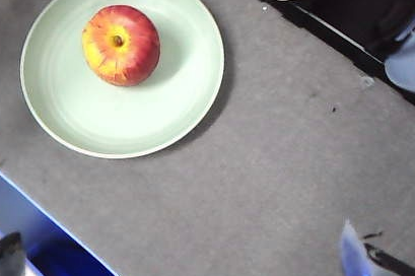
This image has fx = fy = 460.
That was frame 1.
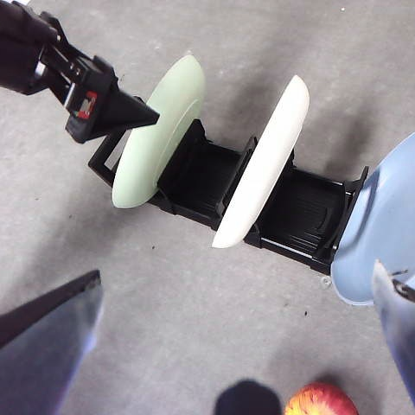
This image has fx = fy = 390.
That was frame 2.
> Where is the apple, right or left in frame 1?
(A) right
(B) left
(B) left
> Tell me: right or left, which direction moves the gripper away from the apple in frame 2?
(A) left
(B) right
(A) left
